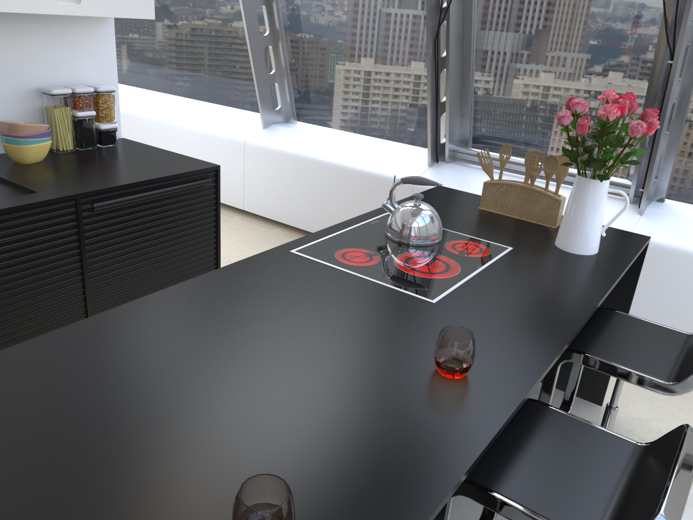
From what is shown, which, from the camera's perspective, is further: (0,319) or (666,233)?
(666,233)

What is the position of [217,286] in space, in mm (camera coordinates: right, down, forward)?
(-381, 77, 1773)

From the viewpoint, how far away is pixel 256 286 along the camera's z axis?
1.79 m

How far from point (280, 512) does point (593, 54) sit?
3.29m

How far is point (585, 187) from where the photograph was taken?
2191 mm

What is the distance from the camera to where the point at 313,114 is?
4.89 m

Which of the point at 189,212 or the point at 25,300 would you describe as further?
the point at 189,212

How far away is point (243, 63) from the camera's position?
5.06 meters

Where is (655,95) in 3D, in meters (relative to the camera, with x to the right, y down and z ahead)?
(1.60, -0.85, 3.12)

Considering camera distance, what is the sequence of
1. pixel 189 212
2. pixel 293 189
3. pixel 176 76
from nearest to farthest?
pixel 189 212, pixel 293 189, pixel 176 76

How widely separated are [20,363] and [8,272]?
1.18m

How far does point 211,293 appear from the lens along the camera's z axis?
1725 mm

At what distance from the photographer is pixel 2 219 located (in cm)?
226

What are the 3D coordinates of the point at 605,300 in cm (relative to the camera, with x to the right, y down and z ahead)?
(117, 18, 270)

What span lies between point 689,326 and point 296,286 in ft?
7.99

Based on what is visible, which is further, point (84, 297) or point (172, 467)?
point (84, 297)

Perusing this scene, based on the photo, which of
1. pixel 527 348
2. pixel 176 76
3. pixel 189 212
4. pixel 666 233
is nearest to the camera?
pixel 527 348

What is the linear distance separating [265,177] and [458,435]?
12.3 ft

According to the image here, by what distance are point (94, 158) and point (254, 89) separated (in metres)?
2.39

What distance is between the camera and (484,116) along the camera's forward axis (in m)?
3.99

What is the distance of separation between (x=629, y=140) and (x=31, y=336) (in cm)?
241

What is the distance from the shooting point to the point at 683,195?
350 centimetres

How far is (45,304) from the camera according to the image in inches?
98.7
